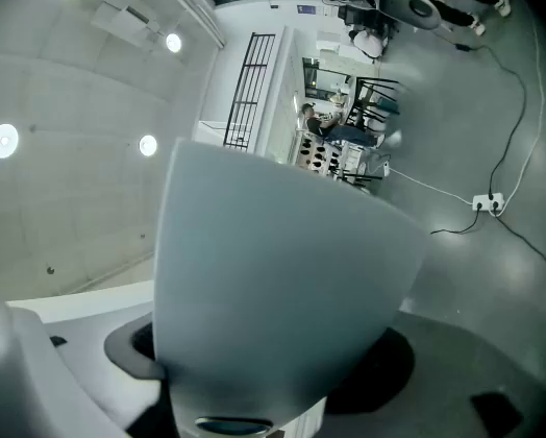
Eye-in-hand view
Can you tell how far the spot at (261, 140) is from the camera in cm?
178.6cm
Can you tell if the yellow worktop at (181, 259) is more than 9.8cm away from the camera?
This photo doesn't show any yellow worktop.
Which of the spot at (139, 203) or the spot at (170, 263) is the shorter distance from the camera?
the spot at (170, 263)
